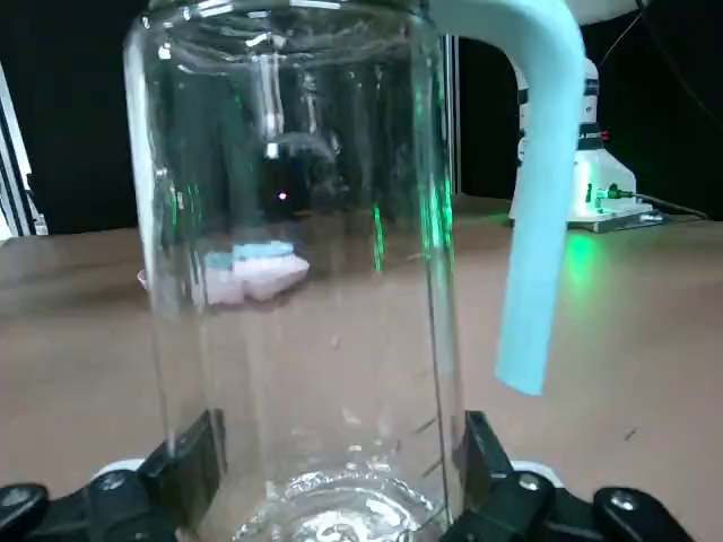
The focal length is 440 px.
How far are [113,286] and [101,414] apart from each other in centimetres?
33.6

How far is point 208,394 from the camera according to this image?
0.346 ft

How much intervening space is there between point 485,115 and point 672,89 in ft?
1.871

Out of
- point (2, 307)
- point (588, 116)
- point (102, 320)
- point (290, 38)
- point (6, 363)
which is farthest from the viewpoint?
point (588, 116)

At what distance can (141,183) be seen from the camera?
101 mm

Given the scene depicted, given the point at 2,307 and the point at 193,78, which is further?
the point at 2,307

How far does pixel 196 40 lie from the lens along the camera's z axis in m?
0.094

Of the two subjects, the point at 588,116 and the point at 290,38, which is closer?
the point at 290,38

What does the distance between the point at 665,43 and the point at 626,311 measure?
535 millimetres

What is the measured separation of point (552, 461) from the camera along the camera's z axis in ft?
0.575

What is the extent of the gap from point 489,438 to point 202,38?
0.397 feet

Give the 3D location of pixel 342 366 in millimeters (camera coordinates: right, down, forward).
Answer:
(-5, 22, 107)

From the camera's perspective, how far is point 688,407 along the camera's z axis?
203mm

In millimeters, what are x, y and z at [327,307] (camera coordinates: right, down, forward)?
(-9, 7, 105)

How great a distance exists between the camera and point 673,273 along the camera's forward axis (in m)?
0.408

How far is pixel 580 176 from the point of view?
0.630 metres

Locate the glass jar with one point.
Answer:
(295, 283)

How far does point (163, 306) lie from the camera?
0.106 m
